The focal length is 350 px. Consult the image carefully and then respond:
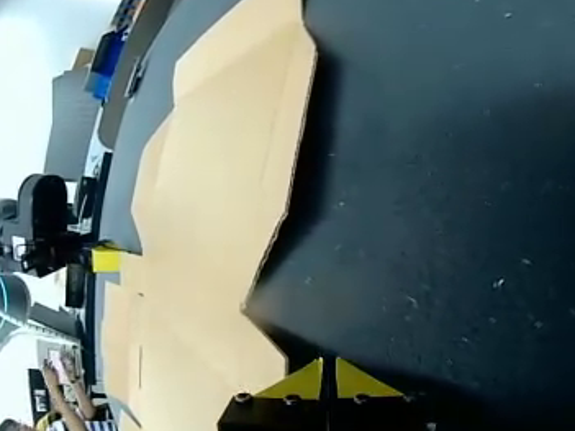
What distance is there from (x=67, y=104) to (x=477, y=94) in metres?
3.301

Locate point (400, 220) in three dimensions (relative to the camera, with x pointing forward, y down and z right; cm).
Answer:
(8.8, 0.1, 3.0)

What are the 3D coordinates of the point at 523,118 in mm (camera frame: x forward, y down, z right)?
(63, -23, 53)

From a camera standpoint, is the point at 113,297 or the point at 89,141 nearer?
the point at 113,297

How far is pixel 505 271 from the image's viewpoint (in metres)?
0.062

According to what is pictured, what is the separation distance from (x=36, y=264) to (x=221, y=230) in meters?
0.289

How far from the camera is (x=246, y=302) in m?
0.143

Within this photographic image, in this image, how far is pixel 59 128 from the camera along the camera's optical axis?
2.488 metres

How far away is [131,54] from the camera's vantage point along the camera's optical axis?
5.280 feet

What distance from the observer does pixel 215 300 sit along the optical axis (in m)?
0.168

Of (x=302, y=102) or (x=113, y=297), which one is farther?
(x=113, y=297)

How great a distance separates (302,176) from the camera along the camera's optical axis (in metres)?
0.126

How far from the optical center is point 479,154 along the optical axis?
0.236ft

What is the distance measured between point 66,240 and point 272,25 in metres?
0.330

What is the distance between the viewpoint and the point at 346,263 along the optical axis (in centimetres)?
10.1

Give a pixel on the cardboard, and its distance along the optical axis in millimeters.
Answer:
(205, 199), 197 millimeters
